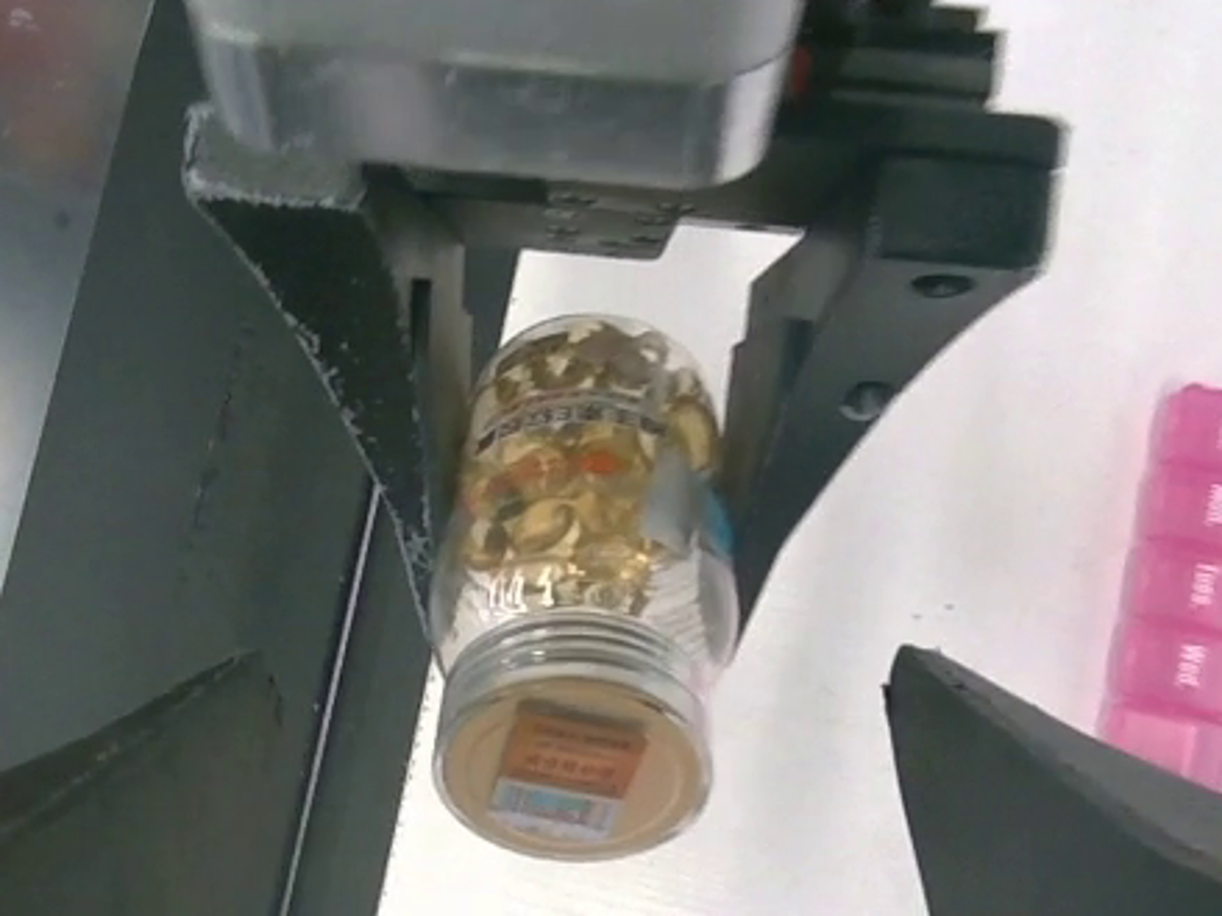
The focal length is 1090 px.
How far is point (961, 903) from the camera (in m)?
0.12
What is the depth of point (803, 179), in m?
0.14
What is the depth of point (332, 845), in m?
0.40
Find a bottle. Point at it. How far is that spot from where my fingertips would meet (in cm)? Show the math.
Where the fingertips would meet: pixel (583, 680), depth ≈ 14.9 cm
Bottle: pixel (580, 599), depth ≈ 16.0 cm
Forward = object depth − fingertip depth = 16.0 − 14.9 = 1.1 cm
Right of the fingertips ≈ -0.1 cm
Down from the fingertips ≈ -1.0 cm
Total distance = √(forward² + right² + down²) = √(1.1² + (-0.1)² + (-1.0)²) = 1.5 cm
